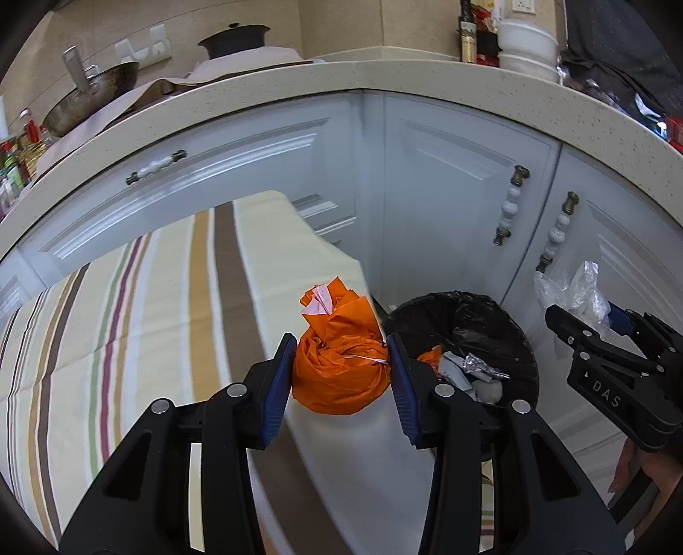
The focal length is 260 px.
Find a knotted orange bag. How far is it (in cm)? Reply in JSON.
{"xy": [340, 367], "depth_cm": 9.5}
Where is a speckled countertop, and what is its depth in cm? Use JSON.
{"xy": [299, 86], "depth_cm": 36.7}
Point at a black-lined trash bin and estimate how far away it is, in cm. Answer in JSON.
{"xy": [463, 342], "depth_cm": 41.9}
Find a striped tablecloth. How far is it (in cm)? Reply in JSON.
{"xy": [141, 325], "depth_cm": 19.5}
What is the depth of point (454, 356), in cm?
39.6
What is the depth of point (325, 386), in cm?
9.3
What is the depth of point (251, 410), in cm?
7.0
